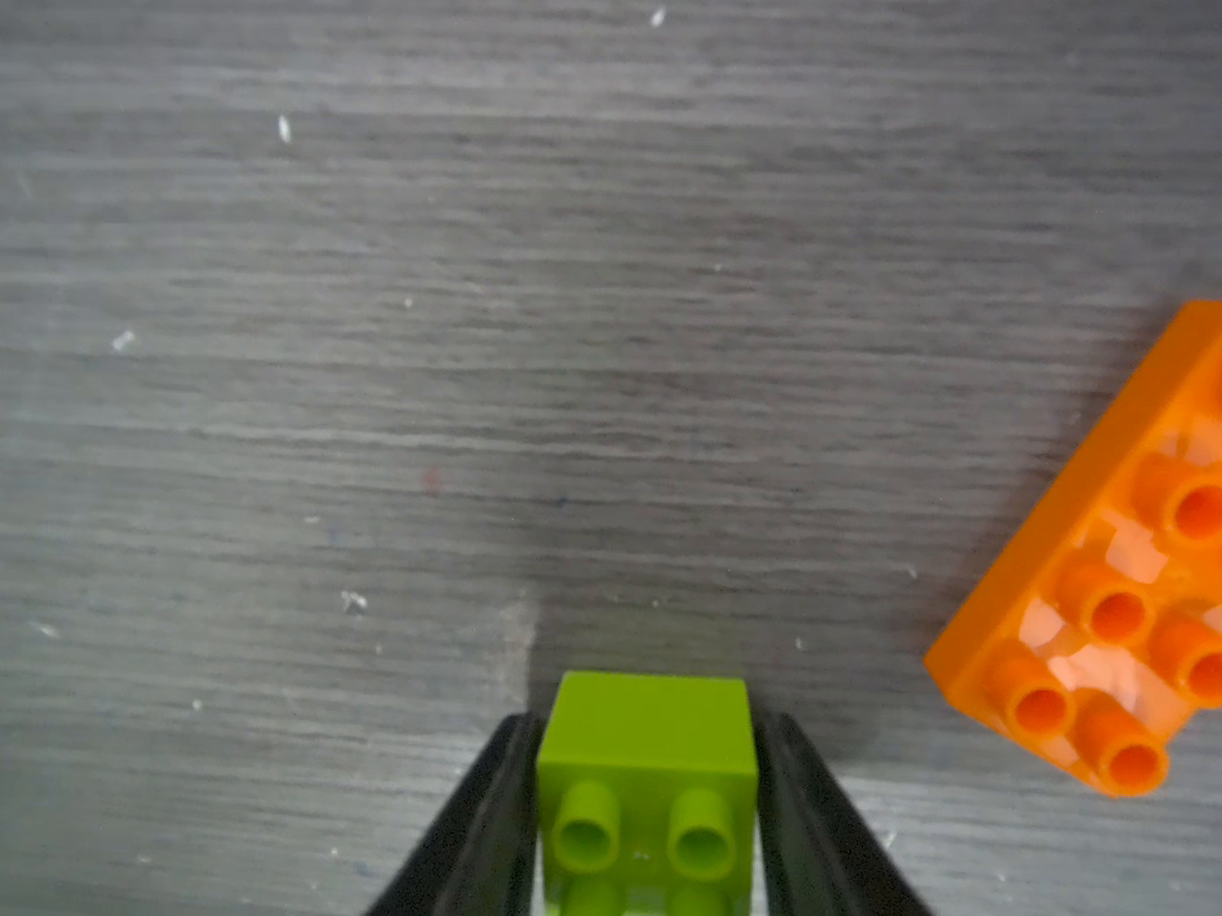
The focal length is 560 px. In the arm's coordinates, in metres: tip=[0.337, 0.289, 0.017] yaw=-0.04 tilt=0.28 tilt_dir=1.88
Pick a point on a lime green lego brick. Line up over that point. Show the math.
Lime green lego brick: at (647, 749)
Going straight down, the gripper lands at: (671, 740)
Offset right in the picture ≈ -0.002 m
Offset up in the picture ≈ 0.008 m
Picture right, in the arm's axes = (cos(yaw), sin(yaw)) = (cos(-0.04), sin(-0.04)) = (0.999, -0.040)
Picture up, in the arm's axes = (-sin(yaw), cos(yaw)) = (0.040, 0.999)
Move = offset right × picture right + offset up × picture up = -0.002 × (0.999, -0.040) + 0.008 × (0.040, 0.999) = (-0.002, 0.008) m
New position = tip + move = (0.337, 0.289) + (-0.002, 0.008) = (0.335, 0.297) m
Length of the move = √((-0.002)² + 0.008²) = 0.008 m
Lined up before moving (within 0.02 m)? 0.008 < 0.02, so yes
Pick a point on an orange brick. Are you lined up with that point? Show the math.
Orange brick: at (1187, 550)
Going straight down, the gripper lands at: (671, 740)
Offset right in the picture ≈ 0.072 m
Offset up in the picture ≈ 0.037 m
Picture right, in the arm's axes = (cos(yaw), sin(yaw)) = (cos(-0.04), sin(-0.04)) = (0.999, -0.040)
Picture up, in the arm's axes = (-sin(yaw), cos(yaw)) = (0.040, 0.999)
Move = offset right × picture right + offset up × picture up = 0.072 × (0.999, -0.040) + 0.037 × (0.040, 0.999) = (0.073, 0.034) m
New position = tip + move = (0.337, 0.289) + (0.073, 0.034) = (0.410, 0.323) m
Length of the move = √(0.073² + 0.034²) = 0.081 m
Lined up (within 0.02 m)? 0.081 ≥ 0.02, so no
